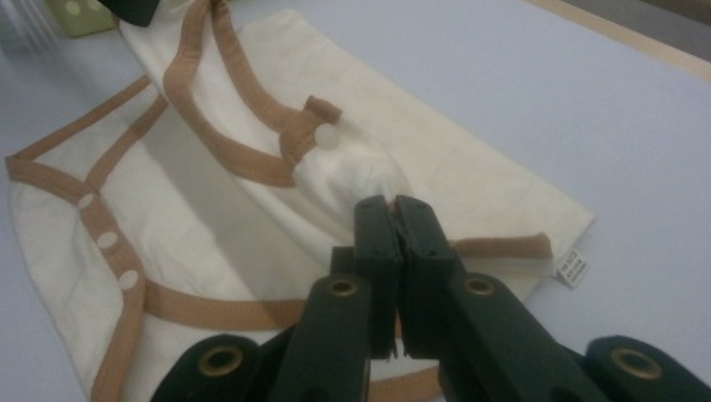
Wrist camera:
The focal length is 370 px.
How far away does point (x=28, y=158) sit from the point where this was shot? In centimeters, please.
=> About 21.0 cm.
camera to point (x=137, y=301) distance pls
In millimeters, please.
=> Close to 158 mm.
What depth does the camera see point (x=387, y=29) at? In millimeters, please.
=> Around 335 mm.
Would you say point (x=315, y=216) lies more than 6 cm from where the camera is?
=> yes
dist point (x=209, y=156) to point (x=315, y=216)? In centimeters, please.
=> Somewhere around 11.4 cm.
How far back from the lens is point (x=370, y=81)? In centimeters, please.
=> It's 28.1 cm away.
